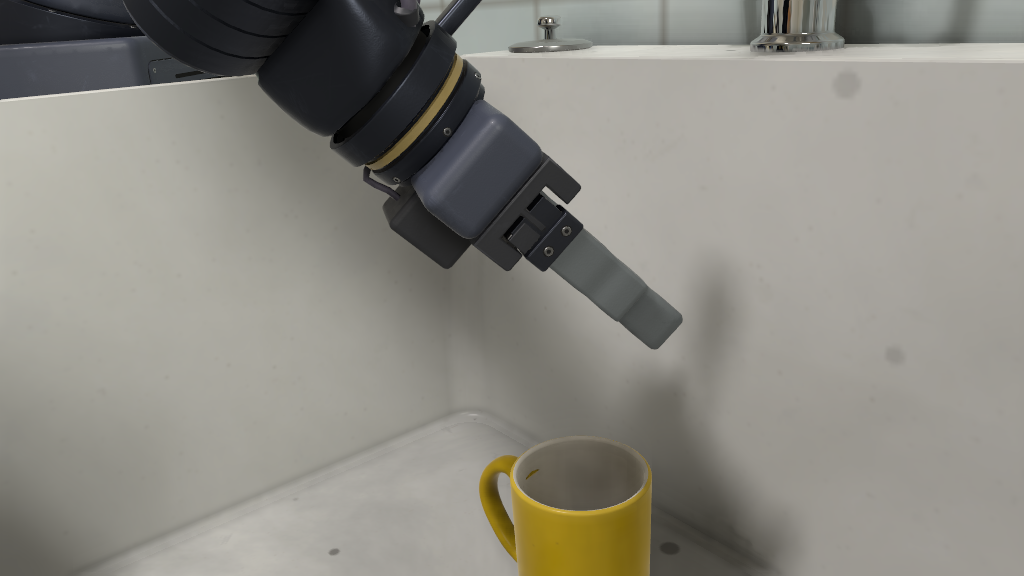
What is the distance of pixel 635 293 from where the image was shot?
344 millimetres

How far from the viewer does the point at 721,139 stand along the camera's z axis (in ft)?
1.51

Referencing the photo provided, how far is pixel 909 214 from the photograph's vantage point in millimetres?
385

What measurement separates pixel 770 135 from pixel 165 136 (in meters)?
0.38

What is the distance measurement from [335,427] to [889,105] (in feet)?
1.50

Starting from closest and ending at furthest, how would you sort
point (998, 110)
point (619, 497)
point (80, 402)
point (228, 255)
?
point (998, 110) < point (619, 497) < point (80, 402) < point (228, 255)

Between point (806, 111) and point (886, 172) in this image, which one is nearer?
point (886, 172)

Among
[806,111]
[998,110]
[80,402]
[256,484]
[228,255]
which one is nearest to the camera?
[998,110]

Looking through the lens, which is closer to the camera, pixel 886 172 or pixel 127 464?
pixel 886 172

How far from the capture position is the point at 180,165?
528 millimetres

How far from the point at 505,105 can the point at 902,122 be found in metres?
0.30

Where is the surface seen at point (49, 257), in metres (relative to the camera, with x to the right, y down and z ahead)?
(-0.285, -0.019, 0.489)

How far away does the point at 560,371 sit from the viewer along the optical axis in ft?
2.02

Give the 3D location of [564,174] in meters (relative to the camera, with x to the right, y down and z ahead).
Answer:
(0.021, -0.045, 0.315)

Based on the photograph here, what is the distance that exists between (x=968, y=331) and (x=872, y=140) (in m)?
0.10

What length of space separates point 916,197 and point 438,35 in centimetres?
23.9

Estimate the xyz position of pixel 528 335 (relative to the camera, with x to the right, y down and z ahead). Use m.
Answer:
(0.013, 0.038, 0.639)

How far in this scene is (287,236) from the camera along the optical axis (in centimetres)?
58.4

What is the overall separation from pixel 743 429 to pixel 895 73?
224mm

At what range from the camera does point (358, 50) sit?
30.0cm

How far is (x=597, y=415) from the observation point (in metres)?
0.59

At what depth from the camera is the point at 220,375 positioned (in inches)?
22.41

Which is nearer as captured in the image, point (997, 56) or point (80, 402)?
point (997, 56)
